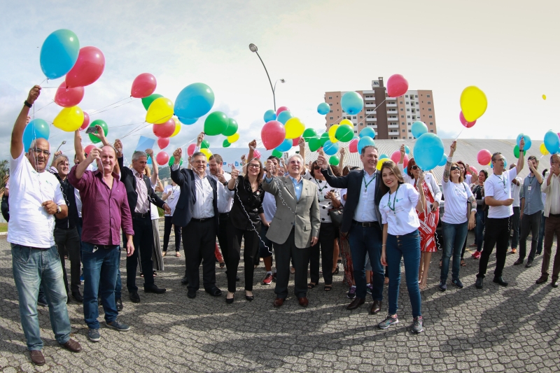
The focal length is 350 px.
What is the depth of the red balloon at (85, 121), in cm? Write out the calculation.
Endpoints: (85, 111), (81, 130)
True size ≈ 31.1 cm
Size in pixels = √((85 - 81)² + (130 - 111)²) = 19 px
Depth = focal length × true size / size in pixels = 350 × 31.1 / 19 = 572.9 cm
